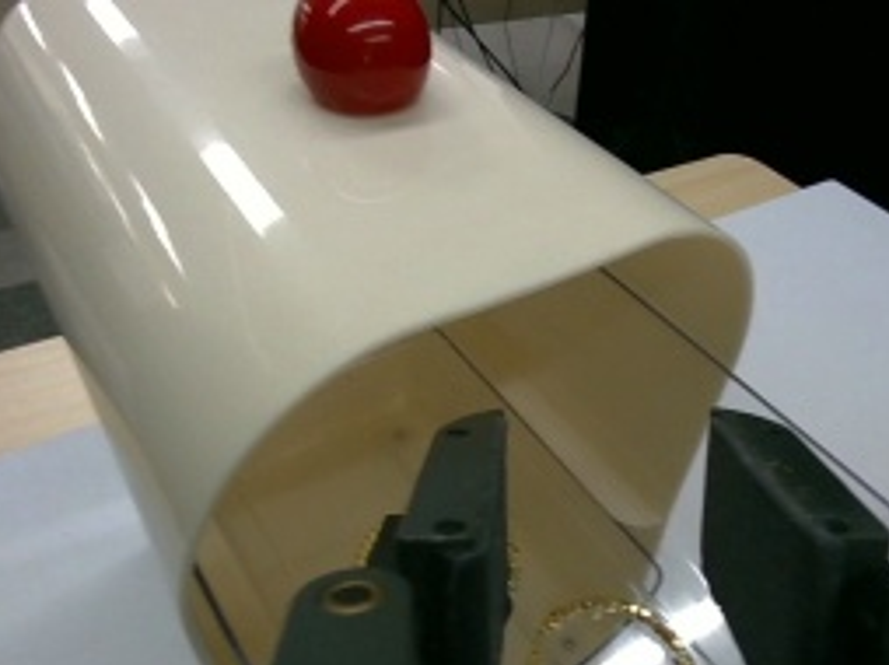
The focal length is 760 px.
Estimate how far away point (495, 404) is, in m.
0.274
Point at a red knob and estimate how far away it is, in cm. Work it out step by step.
Location: (362, 47)
Endpoints: (299, 57), (428, 57)
Apparent size = 428 − 299 = 129 px
Actual size ≈ 2.3 cm
Distance from the camera = focal length × actual size ÷ apparent size = 760 × 2.3 ÷ 129 = 13.6 cm
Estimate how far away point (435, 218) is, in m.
0.124
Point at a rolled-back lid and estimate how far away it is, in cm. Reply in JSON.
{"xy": [334, 264], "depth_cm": 11.4}
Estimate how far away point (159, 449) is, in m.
0.114
